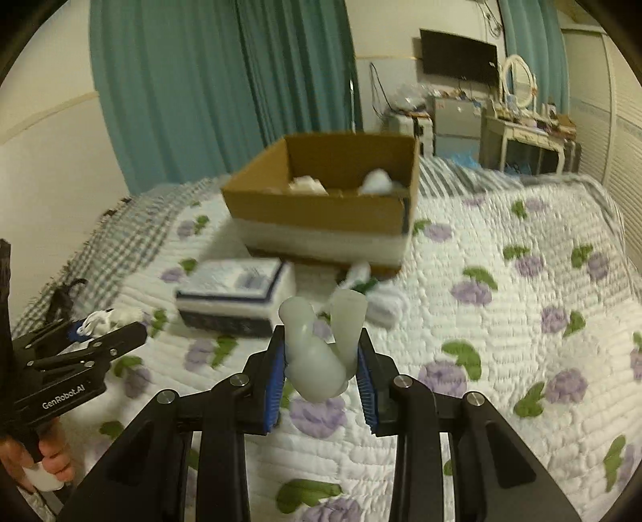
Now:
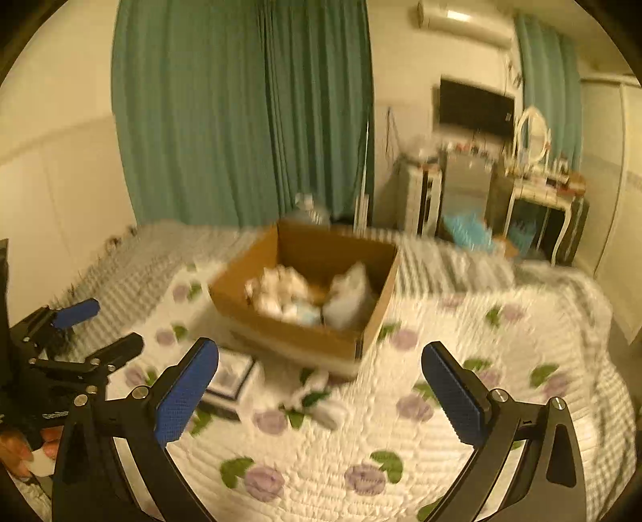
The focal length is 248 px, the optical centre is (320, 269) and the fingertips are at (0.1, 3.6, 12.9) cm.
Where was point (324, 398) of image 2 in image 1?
[372, 288]
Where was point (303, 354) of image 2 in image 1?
[339, 243]
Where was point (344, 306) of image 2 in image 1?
[376, 189]
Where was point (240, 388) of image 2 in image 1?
[272, 287]
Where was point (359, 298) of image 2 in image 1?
[388, 186]
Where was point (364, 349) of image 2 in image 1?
[409, 220]
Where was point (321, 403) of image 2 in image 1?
[370, 294]
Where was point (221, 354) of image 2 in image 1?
[242, 262]
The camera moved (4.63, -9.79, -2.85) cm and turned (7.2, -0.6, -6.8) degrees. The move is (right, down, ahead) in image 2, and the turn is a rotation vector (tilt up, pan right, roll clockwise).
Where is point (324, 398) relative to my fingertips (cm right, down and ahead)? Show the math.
Same point in image 1: (372, 288)
Lens distortion: too large to triangulate
Estimated depth ≈ 26.8 cm
Right of the camera ≈ 0.5 cm
Down from the camera ≈ 15.3 cm
From the fingertips = (right, down, depth) - fingertips = (0.5, 15.3, 26.8) - (0.1, 3.6, 12.9) = (0.4, 11.7, 13.9) cm
If I closed now, would that point be between the fingertips? no
